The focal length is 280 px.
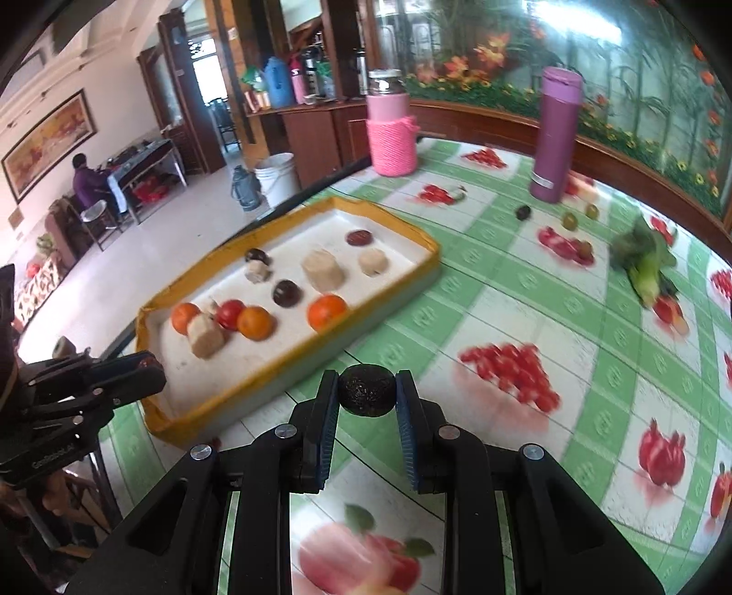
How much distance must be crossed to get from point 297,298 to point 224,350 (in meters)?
0.091

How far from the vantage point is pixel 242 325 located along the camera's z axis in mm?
239

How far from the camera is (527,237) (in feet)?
0.995

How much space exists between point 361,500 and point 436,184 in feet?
1.399

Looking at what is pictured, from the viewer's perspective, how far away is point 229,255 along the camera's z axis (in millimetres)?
308

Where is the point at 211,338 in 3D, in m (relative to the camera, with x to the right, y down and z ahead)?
(-0.144, 0.031, 0.237)

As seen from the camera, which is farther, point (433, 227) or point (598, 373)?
point (433, 227)

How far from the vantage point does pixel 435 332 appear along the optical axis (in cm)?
23.5

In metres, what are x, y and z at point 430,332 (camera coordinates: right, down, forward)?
(0.057, 0.023, 0.237)

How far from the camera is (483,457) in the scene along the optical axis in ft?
0.210

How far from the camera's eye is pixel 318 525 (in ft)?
0.474

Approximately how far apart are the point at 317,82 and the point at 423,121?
0.759 m

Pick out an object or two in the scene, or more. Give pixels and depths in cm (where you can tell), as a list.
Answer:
- purple flask (554, 136): 27.8 cm
- bench (526, 321): 22.9 cm
- leafy vegetable (645, 261)
- dark fruit (523, 212): 32.1 cm

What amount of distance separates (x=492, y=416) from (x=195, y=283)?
33.6cm

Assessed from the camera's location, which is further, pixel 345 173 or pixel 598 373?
pixel 345 173

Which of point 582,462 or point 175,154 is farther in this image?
point 175,154

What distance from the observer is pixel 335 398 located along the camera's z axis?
0.103 meters

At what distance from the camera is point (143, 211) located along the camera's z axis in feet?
9.038
